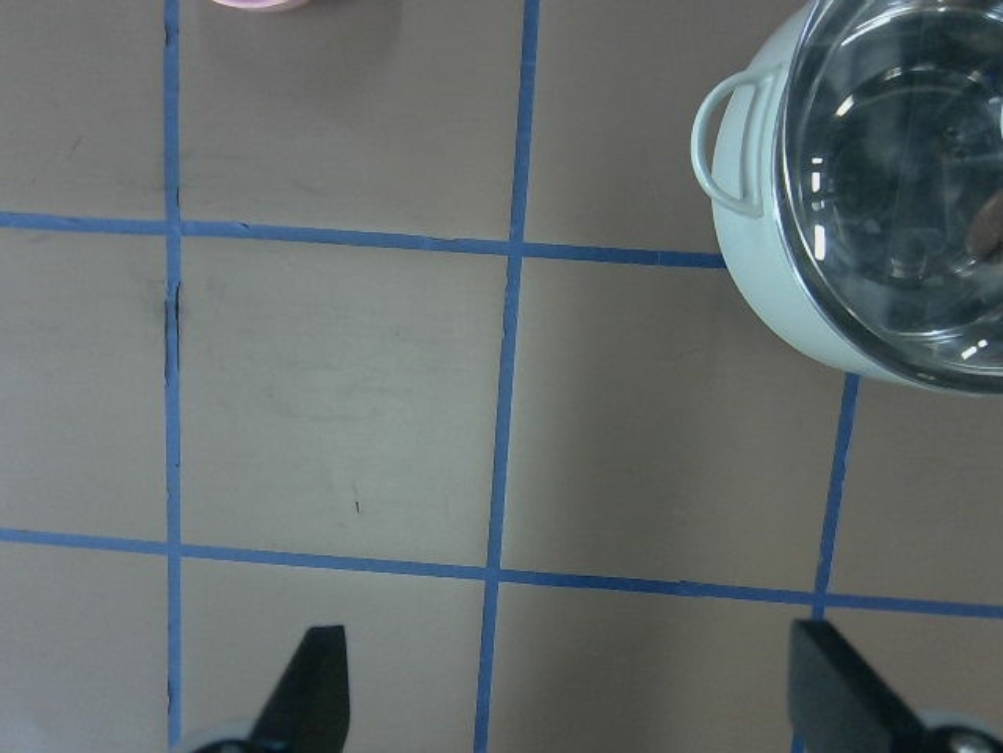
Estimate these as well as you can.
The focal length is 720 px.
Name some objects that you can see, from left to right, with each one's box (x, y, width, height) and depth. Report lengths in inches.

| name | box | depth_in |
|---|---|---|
| white pot | [691, 0, 312, 394] | 15.4 |
| clear glass lid | [777, 0, 226, 392] | 17.1 |

